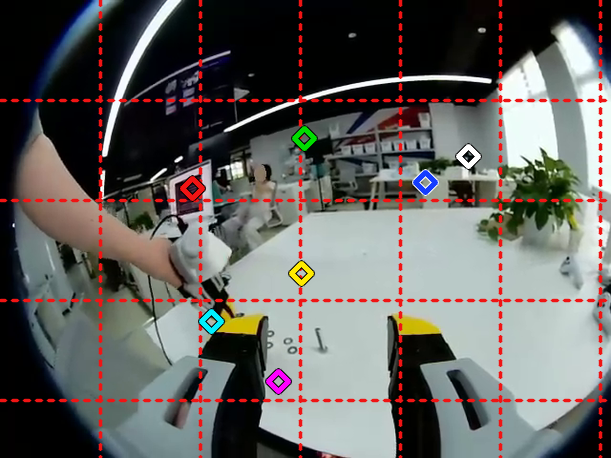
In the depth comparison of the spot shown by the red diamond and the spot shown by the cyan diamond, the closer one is the spot shown by the cyan diamond.
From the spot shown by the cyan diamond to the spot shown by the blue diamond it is 2.99 meters.
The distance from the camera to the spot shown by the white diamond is 2.71 meters.
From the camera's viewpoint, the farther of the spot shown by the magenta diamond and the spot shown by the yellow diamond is the spot shown by the yellow diamond.
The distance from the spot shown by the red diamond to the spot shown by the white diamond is 3.85 meters.
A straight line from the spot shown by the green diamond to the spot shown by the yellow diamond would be 5.81 meters long.
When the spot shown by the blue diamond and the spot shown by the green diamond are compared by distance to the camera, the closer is the spot shown by the blue diamond.
